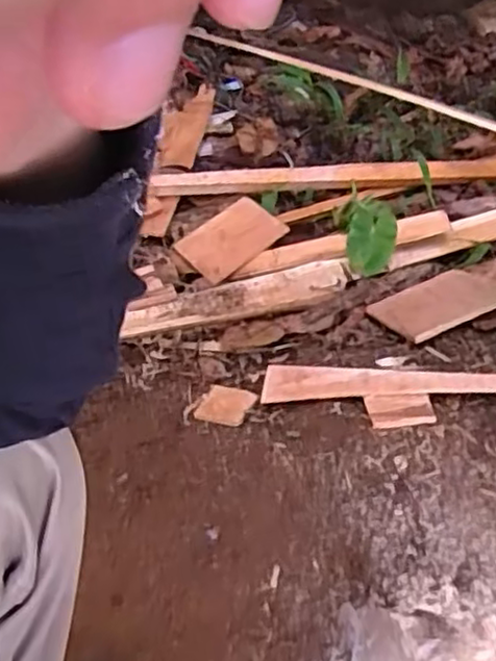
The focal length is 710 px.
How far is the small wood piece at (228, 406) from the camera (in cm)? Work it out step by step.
Edges: (198, 400), (249, 411)
True span ~ 6.3 cm
Span in the image = sqrt((249 - 198)**2 + (411 - 400)**2) = 52 px
Depth = focal length * true span / span in the image = 710 * 6.3 / 52 = 86.0 cm
